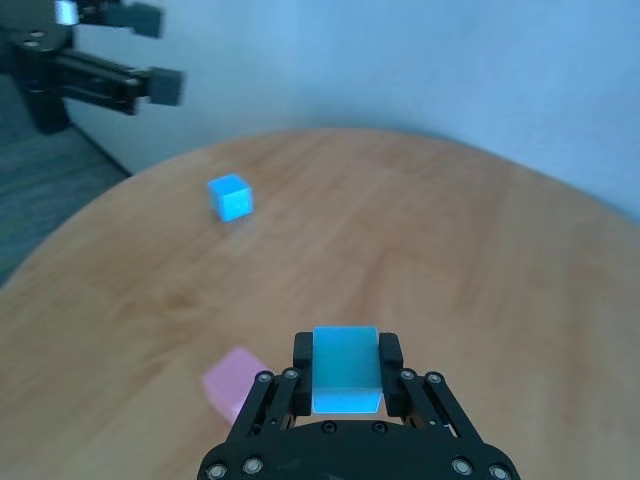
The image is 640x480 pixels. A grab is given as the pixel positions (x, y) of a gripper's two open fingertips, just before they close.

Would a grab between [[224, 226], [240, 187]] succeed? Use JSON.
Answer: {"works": true}

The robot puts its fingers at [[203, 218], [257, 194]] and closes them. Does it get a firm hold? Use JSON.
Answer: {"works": true}

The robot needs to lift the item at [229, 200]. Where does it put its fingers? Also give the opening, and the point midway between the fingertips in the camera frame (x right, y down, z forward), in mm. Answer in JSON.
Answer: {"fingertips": [[205, 214], [253, 196]], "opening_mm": 53, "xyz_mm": [-89, -37, 392]}

